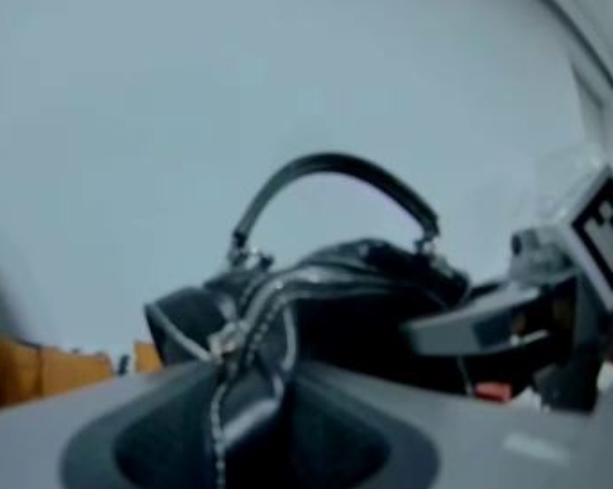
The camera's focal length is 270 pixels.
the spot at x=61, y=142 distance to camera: 43 cm
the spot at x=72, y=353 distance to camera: 39 cm
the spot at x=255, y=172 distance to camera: 61 cm
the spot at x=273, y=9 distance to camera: 59 cm
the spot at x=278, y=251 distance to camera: 64 cm
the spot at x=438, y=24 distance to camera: 81 cm
